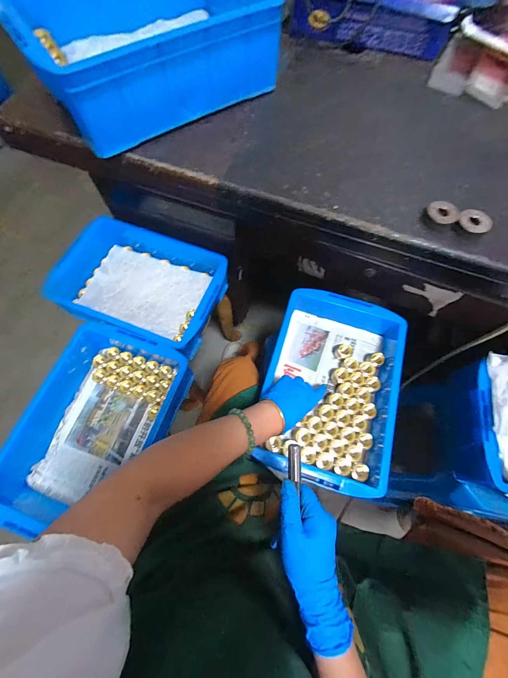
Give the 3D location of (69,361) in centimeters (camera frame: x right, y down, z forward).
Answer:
(-38.9, 4.8, 58.1)

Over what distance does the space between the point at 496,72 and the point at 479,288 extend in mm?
395

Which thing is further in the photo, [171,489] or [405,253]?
[405,253]

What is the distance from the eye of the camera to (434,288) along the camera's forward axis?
1.769ft

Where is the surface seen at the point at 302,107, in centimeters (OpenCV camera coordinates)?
(8.4, -40.1, 47.7)

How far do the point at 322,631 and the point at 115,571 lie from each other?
21.1cm

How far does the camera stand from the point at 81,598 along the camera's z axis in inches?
7.12

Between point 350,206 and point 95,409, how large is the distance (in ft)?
2.00

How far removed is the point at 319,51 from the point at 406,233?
44.8 centimetres

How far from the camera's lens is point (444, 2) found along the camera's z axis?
481mm

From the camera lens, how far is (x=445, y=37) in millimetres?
500

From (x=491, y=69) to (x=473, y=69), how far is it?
0.03 m

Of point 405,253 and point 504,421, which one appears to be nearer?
point 405,253

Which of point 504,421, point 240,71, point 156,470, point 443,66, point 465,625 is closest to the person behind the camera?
point 156,470

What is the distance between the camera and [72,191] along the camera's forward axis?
127.2 cm

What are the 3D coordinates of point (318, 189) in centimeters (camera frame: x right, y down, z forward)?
(9.4, -21.8, 40.1)

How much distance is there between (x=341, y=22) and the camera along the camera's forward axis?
1.665 ft

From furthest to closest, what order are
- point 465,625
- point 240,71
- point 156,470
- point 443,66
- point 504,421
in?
point 504,421, point 443,66, point 240,71, point 465,625, point 156,470

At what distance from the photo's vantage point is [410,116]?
1.535 feet

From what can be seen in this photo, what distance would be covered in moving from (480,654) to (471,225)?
1.738ft

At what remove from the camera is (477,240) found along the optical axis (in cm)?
37.3

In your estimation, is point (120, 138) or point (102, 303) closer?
point (120, 138)

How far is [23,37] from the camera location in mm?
337
